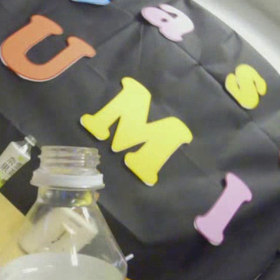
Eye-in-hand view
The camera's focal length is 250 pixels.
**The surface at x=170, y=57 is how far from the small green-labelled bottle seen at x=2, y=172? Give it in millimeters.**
Looks like 836 mm.

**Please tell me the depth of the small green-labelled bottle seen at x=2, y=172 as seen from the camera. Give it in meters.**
The camera is 0.49 m from the small green-labelled bottle seen at x=2, y=172.

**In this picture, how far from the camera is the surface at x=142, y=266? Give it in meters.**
About 0.79 m.

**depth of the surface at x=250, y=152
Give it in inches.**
40 in.

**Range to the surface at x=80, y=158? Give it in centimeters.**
Roughly 10 cm from the viewpoint.

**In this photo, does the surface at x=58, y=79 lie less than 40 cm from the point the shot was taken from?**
no

